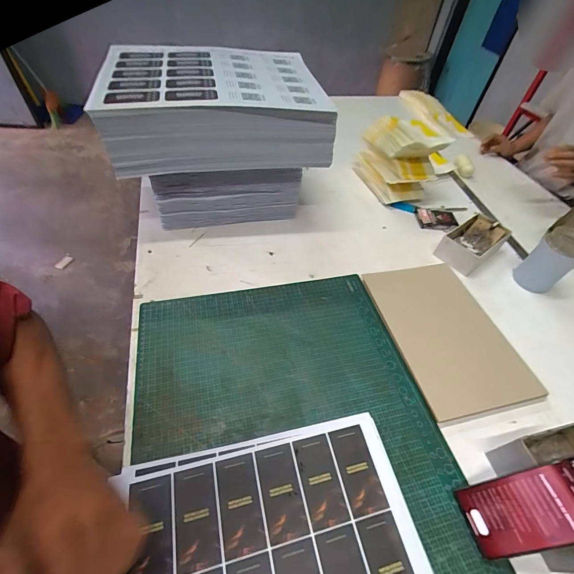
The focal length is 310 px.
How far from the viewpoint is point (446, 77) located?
7.279ft

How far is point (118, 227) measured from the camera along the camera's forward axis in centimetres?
190.7

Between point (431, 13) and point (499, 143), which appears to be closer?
point (499, 143)

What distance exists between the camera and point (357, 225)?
787 mm

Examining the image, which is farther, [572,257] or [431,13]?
[431,13]

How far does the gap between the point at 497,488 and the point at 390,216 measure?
61.2cm

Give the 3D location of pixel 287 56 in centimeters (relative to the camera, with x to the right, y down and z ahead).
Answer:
(0.1, -51.2, 69.4)

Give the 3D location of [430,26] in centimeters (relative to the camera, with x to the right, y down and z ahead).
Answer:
(89.6, -163.3, 195.8)

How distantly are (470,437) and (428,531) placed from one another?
15.5cm

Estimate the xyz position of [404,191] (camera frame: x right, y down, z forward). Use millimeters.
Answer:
(318, -258, 845)

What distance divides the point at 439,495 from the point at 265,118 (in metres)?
0.65

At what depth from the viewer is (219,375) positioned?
0.51 meters

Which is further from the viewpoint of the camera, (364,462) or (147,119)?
(147,119)

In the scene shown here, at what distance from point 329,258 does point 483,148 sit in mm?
808

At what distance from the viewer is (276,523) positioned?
1.151ft

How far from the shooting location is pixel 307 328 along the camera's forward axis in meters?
0.59

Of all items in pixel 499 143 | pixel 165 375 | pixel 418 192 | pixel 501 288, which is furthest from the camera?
pixel 499 143

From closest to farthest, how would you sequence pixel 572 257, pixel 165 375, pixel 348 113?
pixel 165 375 < pixel 572 257 < pixel 348 113

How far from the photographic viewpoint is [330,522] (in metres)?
0.35

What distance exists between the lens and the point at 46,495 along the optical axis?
0.26 m

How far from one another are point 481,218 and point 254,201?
552 mm

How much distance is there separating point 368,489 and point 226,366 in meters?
0.27

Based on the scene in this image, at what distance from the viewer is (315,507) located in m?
0.36
